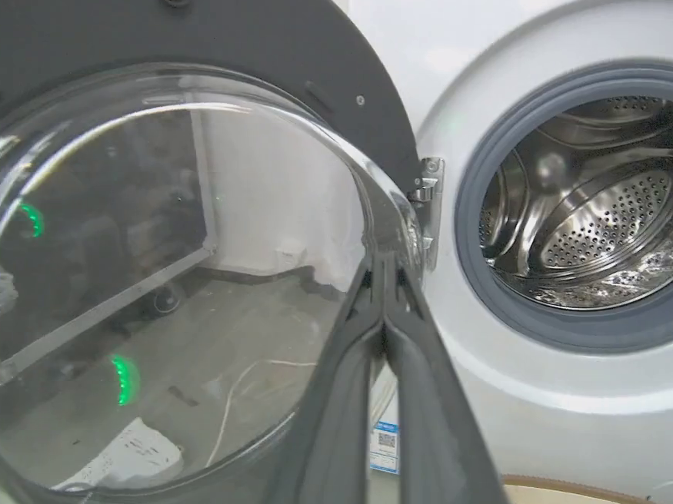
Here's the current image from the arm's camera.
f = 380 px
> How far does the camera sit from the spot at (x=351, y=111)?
289 mm
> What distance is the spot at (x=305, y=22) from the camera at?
241 mm
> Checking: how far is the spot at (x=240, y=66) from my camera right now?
227 mm
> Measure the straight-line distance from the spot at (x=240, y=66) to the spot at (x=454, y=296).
357 mm
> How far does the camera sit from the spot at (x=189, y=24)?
206 mm
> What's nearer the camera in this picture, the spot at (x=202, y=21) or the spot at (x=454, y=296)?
the spot at (x=202, y=21)
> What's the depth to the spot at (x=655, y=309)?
406 mm
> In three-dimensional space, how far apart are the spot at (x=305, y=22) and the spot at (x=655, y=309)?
494 mm
